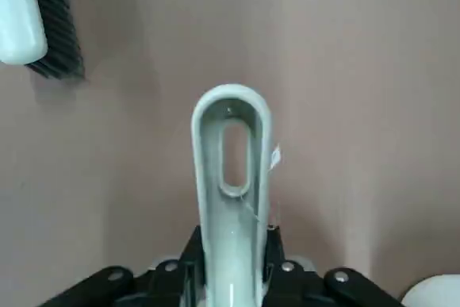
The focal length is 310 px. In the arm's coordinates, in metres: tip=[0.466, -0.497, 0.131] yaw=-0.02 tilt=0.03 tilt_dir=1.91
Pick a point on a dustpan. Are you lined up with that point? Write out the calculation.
Dustpan: at (231, 249)
Spot straight below the gripper: (238, 242)
Gap right in the image ≈ -0.002 m
Gap up in the image ≈ 0.002 m
Image right, in the arm's axes = (cos(yaw), sin(yaw)) = (cos(-0.02), sin(-0.02)) = (1.000, -0.020)
Image up, in the arm's axes = (-sin(yaw), cos(yaw)) = (0.020, 1.000)
Move = gap right * image right + gap up * image up = -0.002 * (1.000, -0.020) + 0.002 * (0.020, 1.000) = (-0.002, 0.002) m
New position = tip + move = (0.466, -0.497) + (-0.002, 0.002) = (0.464, -0.495) m
Length of the move = sqrt((-0.002)^2 + 0.002^2) = 0.003 m
Lined up (within 0.02 m)? 0.003 < 0.02, so yes
